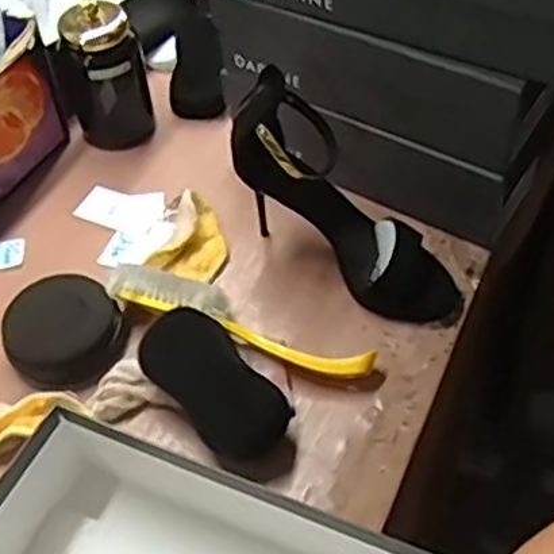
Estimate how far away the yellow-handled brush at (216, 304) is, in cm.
67.2
